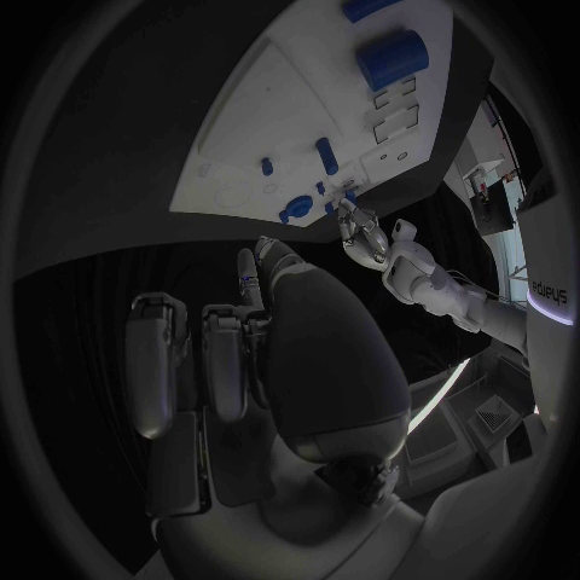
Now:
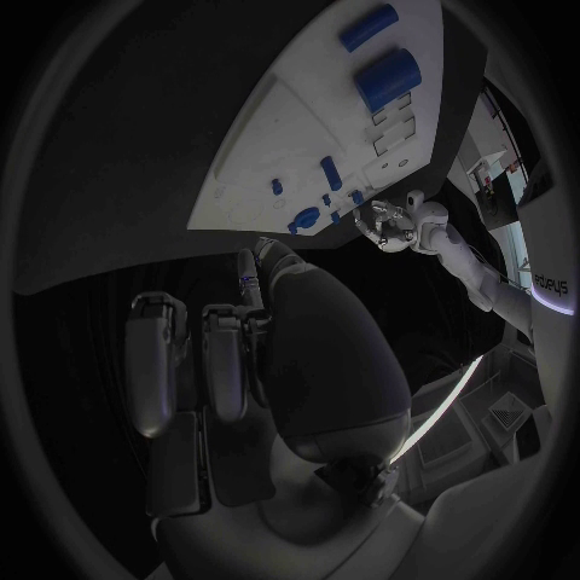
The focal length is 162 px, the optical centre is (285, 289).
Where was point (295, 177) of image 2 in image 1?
[287, 157]
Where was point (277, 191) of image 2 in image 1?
[266, 171]
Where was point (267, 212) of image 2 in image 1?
[257, 196]
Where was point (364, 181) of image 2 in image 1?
[361, 172]
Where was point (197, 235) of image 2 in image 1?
[180, 218]
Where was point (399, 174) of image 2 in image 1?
[397, 169]
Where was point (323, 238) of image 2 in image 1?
[315, 231]
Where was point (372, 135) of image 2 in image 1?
[373, 120]
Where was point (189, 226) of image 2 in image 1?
[171, 208]
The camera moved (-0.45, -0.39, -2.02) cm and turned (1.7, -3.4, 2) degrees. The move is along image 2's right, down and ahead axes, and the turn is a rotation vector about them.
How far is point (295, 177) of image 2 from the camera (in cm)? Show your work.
In image 1: (287, 157)
Lens distortion: too large to triangulate
Depth ≈ 20.6 cm
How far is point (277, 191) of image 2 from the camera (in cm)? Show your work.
In image 1: (266, 171)
Lens distortion: too large to triangulate
Depth ≈ 19.9 cm
